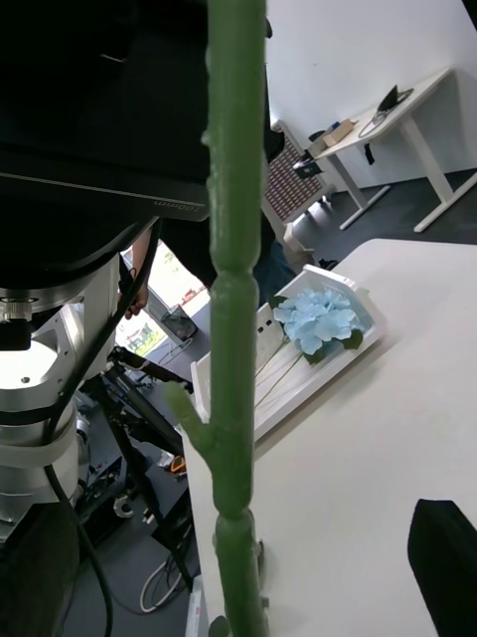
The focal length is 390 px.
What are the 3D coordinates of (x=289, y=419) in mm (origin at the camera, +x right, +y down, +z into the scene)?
(102, 182, 715)

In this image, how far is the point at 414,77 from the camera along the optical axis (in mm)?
2462

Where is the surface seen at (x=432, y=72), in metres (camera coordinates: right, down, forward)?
(1.203, -1.497, 2.333)

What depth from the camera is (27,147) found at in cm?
8.6

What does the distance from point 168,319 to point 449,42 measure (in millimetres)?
3352

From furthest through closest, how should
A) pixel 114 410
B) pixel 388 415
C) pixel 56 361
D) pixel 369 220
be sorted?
pixel 369 220, pixel 114 410, pixel 388 415, pixel 56 361

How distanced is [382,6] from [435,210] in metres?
1.25

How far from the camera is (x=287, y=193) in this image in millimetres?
4360

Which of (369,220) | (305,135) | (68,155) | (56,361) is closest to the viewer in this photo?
(68,155)

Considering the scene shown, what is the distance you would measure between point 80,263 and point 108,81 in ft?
0.23

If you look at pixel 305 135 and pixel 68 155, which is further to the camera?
pixel 305 135

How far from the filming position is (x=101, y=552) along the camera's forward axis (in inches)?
89.01

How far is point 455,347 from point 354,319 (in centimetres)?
17.1

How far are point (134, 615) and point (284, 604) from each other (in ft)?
5.40

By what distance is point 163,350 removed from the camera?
4595mm

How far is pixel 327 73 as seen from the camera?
3.06m

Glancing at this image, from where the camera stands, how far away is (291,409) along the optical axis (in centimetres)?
69.6

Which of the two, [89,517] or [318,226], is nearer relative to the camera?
[89,517]

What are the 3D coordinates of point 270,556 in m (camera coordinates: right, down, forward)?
(0.049, 0.315, 0.515)

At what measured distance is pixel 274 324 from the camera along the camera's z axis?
0.93 m

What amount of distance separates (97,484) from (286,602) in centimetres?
246.9

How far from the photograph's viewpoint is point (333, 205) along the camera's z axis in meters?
4.37

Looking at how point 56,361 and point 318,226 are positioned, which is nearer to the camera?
point 56,361
